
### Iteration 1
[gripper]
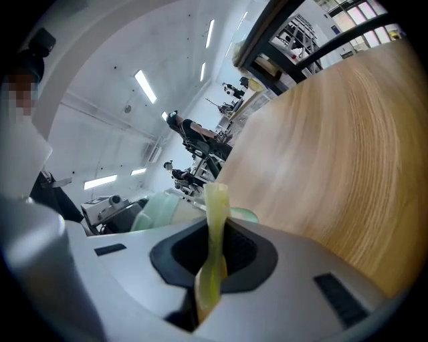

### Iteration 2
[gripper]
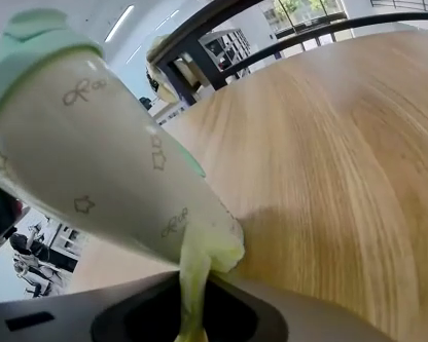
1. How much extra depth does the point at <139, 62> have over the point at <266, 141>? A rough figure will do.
3.6 m.
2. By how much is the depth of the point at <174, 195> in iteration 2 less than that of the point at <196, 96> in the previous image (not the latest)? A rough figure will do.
4.5 m.
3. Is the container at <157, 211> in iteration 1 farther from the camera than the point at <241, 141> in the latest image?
Nope.
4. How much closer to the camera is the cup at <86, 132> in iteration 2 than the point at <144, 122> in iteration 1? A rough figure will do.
3.2 m.
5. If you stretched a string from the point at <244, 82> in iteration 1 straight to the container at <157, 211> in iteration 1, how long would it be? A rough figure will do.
4.8 m.
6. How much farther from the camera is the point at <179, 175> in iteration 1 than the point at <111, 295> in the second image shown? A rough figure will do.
2.2 m.
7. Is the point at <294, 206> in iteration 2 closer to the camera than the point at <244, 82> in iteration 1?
Yep.
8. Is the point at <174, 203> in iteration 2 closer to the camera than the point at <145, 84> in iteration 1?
Yep.
